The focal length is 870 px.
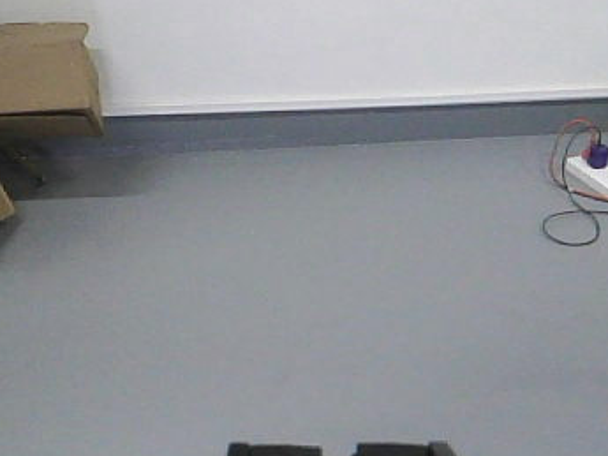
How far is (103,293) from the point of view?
1795 millimetres

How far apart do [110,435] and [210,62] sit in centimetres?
113.5

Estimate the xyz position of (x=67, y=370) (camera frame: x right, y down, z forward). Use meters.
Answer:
(-0.424, 0.258, 1.583)

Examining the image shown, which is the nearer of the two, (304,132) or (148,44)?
(148,44)

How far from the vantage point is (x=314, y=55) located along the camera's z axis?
228.6 centimetres

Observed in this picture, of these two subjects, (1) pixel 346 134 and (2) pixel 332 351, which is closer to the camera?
(2) pixel 332 351

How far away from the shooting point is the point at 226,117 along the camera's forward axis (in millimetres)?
2338

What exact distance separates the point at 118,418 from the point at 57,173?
964 mm

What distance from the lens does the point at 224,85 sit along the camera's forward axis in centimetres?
230.8

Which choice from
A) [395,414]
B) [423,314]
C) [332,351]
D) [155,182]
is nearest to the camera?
[395,414]

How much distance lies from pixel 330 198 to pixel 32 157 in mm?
784

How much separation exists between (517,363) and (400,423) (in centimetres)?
28.0

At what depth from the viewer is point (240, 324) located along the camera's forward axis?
1.70 metres

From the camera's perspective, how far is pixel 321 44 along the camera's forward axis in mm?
2273

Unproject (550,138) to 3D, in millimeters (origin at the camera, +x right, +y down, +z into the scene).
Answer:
(690, -251, 2448)

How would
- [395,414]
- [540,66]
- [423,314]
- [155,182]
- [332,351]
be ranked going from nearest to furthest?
1. [395,414]
2. [332,351]
3. [423,314]
4. [155,182]
5. [540,66]

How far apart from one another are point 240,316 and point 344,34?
0.89 metres

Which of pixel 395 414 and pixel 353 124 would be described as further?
pixel 353 124

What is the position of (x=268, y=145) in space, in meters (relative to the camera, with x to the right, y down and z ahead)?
(-0.095, -0.224, 2.392)

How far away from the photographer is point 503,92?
2.40 m

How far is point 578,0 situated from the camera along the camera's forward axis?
2.28 m

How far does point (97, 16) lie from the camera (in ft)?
7.15

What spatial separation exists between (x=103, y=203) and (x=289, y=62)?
0.60 meters
